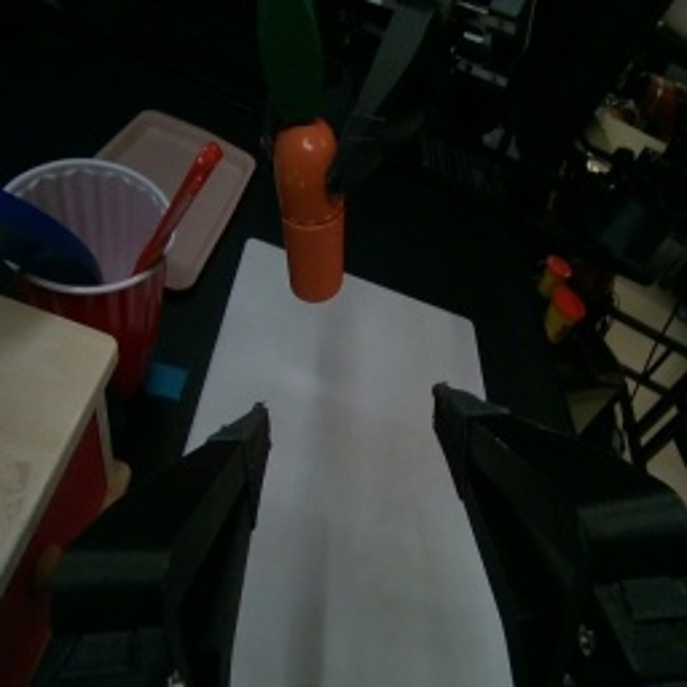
How much is the distance from pixel 602,559 to the white board @ 350,484? Tell me briefly. Answer: About 27.3 cm.
Which is closer to where the photo was taken from, pixel 449,258 or the white board @ 350,484? Tell me briefly. Answer: It looks like the white board @ 350,484 is nearer.
Please report the distance between the lens and pixel 524,350. Tell me briefly. Answer: Estimated at 49.4 cm.
How big is the depth gap between pixel 293,521 and pixel 28,285? Tell me briefly. Answer: I'd say 9.1 cm.
Along the viewing direction, how far away is pixel 189,393? Tell me briefly. Answer: That's 33.3 cm.
